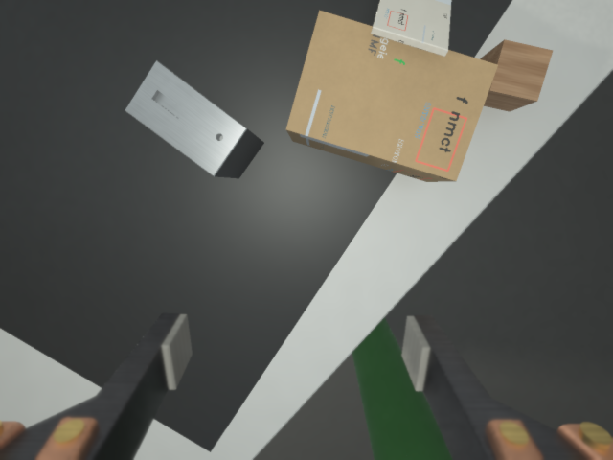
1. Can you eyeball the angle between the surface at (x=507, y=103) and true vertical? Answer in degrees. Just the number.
0
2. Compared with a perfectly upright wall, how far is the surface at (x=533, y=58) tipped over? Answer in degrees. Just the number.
90
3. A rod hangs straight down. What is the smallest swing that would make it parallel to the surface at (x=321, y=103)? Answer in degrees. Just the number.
90
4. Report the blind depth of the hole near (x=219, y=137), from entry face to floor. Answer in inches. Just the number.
0.3
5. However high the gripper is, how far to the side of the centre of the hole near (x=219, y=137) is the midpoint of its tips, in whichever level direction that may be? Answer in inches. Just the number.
3.6
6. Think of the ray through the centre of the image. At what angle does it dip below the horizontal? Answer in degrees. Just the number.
82
